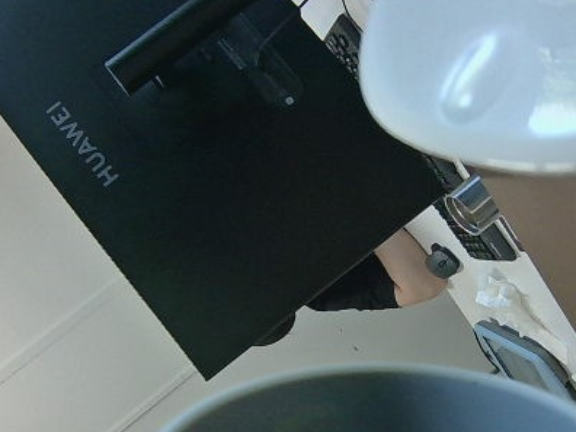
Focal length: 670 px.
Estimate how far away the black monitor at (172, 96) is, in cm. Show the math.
Physical size ≈ 31.9 cm
Opposite edges: (56, 188), (292, 3)
Size in pixels = √((292 − 56)² + (188 − 3)²) = 300 px
Depth = focal length × physical size / size in pixels = 670 × 31.9 / 300 = 71.2 cm
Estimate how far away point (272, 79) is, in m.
0.71
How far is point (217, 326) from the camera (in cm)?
66.0
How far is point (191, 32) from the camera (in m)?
0.63
